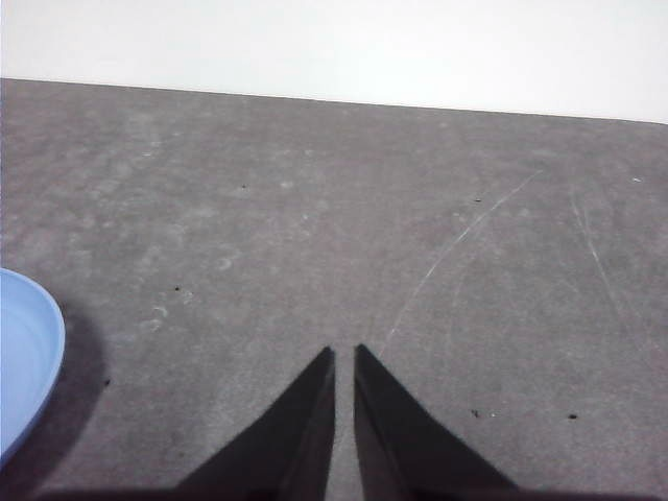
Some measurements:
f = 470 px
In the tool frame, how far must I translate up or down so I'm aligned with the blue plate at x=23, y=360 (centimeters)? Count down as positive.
7.4
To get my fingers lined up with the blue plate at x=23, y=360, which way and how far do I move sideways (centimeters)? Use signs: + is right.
-17.0
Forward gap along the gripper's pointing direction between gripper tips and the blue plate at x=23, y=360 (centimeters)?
10.9
